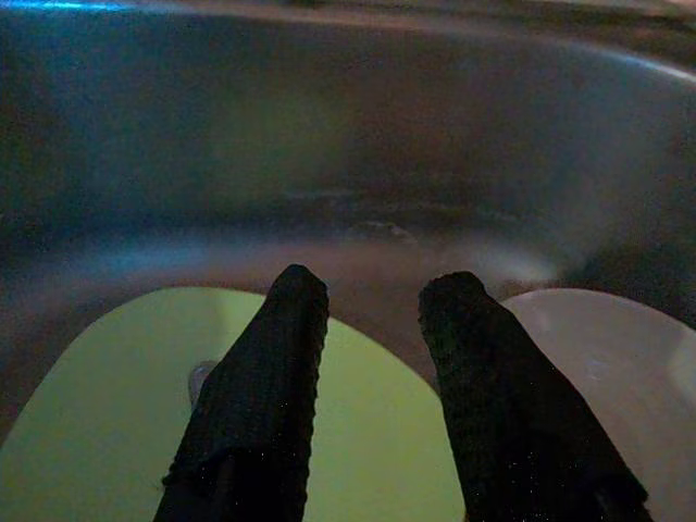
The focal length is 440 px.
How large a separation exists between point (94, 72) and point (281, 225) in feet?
0.466

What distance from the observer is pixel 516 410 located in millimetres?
60

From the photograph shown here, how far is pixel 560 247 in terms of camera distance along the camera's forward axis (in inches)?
12.47

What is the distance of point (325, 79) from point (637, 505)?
0.240 meters

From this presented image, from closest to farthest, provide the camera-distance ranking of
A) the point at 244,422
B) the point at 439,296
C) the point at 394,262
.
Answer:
the point at 244,422 < the point at 439,296 < the point at 394,262

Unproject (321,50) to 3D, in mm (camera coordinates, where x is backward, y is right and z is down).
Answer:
(-239, -13, -112)

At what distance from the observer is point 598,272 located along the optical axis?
302 mm

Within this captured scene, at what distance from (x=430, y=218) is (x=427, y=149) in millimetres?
61

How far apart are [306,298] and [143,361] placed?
8.12 inches

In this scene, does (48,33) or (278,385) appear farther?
(48,33)

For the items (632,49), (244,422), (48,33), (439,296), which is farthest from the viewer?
(632,49)

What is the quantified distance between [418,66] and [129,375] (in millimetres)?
242

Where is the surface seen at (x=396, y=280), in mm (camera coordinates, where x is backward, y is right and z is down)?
(-326, 38, 19)

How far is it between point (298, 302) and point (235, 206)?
8.86 inches

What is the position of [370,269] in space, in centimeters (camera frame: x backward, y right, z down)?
(-32.8, 1.9, 1.1)

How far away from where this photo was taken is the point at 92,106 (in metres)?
0.227

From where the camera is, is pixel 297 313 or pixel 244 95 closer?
pixel 297 313

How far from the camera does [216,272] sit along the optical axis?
30.1 cm

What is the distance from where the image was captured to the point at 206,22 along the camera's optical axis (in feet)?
0.724

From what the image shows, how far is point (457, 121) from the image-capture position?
0.922 feet

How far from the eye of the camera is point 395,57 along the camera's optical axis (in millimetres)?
249

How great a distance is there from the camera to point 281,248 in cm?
31.6
